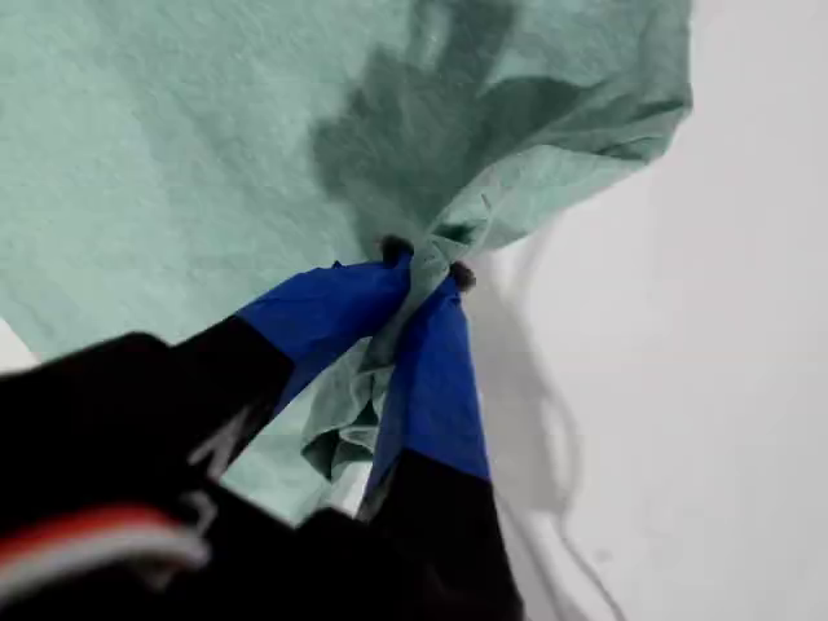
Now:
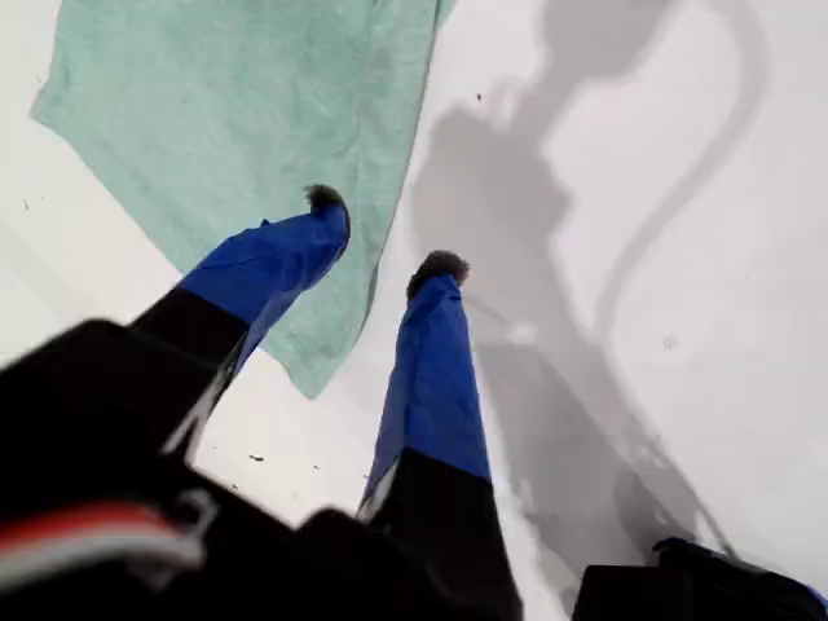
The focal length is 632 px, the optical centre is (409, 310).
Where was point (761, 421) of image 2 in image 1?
[658, 578]
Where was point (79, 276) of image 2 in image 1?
out of view
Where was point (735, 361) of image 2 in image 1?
[639, 529]
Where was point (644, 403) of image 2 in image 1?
[555, 551]
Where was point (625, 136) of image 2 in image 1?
[547, 326]
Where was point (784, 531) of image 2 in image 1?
out of view
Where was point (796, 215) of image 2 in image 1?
[704, 420]
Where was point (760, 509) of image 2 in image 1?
out of view
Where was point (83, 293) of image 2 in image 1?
out of view
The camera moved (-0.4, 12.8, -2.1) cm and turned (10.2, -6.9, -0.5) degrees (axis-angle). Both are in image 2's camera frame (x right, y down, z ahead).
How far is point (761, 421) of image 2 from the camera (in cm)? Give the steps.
In image 1: (658, 578)
Lens distortion: small
With the camera's turn undone = (658, 578) rotated by (-10.2, 6.9, 0.5) degrees = (780, 749)
Parallax in y = 749 - 421 = 328 px
Pixels from centre = 749 - 310 = 439 px
Depth = (focal length * move down - pixels from centre * move ahead) / parallax = (632 * 12.8 - 439 * (-2.1)) / 328 = (8089.6 - (-921.9)) / 328 = 9011.5 / 328 = 27.5 cm
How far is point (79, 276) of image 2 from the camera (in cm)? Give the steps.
In image 1: out of view, so can't triangulate
Estimated depth ~ 44.2 cm
